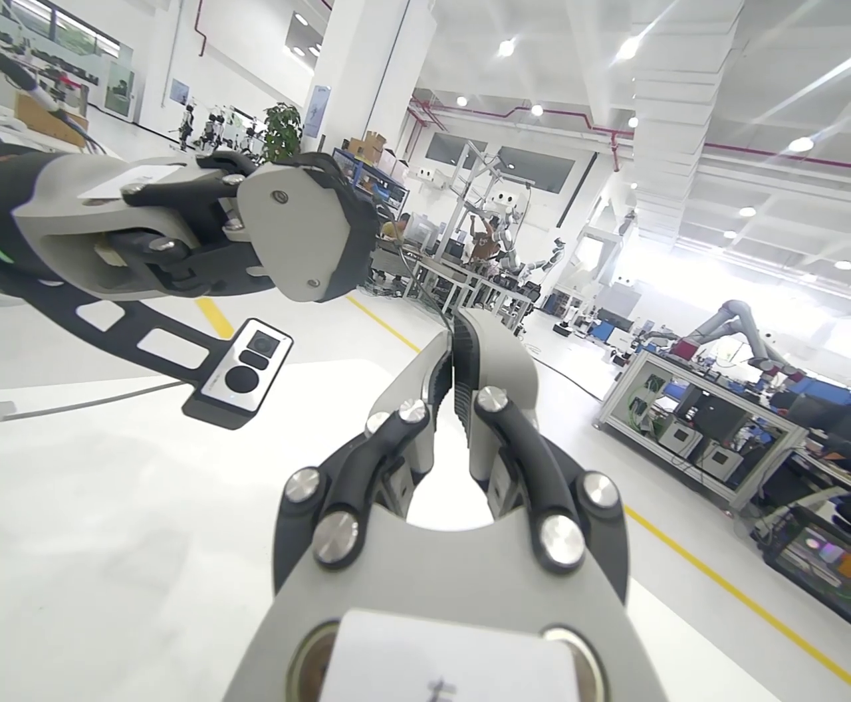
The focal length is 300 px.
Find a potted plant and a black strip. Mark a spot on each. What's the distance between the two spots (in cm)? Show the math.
Potted plant: pixel (282, 142), depth ≈ 468.5 cm
Black strip: pixel (595, 154), depth ≈ 628.7 cm
Offset across the image ≈ 579.4 cm
Depth offset = 628.7 - 468.5 = 160.2 cm
Total distance = √(offset across the image² + depth offset²) = √(579.4² + 160.2²) = 601.1 cm
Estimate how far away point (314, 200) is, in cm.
12.4
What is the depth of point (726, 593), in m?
1.609
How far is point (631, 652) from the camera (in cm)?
4.6
